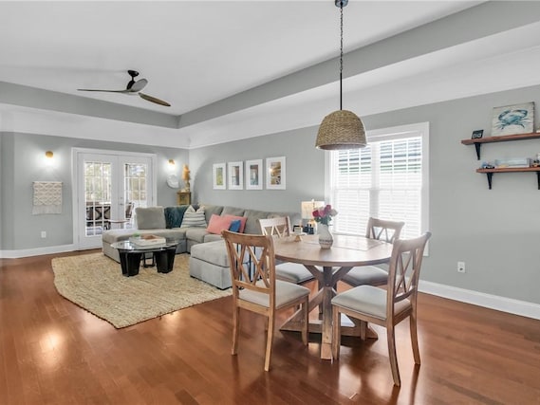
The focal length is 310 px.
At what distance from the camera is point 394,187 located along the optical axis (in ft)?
13.3

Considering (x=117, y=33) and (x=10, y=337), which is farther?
(x=117, y=33)

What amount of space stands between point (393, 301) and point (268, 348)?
94 centimetres

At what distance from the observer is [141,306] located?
3.39 m

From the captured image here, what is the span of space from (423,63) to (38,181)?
22.4ft

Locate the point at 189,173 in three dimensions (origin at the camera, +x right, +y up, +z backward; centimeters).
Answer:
(-207, 76, -796)

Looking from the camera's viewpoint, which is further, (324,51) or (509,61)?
(324,51)

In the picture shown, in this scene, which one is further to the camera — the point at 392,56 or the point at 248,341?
the point at 392,56

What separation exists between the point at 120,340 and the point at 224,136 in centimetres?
500

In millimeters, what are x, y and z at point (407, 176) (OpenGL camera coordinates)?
(1797, 334, -3925)

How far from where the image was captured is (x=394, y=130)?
3.98m

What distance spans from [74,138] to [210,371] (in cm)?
608

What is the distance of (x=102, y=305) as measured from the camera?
343 cm

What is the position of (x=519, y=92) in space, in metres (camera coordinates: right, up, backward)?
(2.56, 1.13, -3.04)

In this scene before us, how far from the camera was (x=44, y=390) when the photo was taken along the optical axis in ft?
6.69

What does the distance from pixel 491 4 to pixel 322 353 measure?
3283 mm

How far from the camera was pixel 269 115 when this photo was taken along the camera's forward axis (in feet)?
18.4

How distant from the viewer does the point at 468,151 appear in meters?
3.39

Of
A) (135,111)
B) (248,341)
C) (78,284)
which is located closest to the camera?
(248,341)

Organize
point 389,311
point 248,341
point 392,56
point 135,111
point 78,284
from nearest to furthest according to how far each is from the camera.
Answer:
point 389,311, point 248,341, point 392,56, point 78,284, point 135,111

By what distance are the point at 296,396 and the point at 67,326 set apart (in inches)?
91.0

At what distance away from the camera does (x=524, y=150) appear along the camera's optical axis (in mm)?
3022

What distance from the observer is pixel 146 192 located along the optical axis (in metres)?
7.52
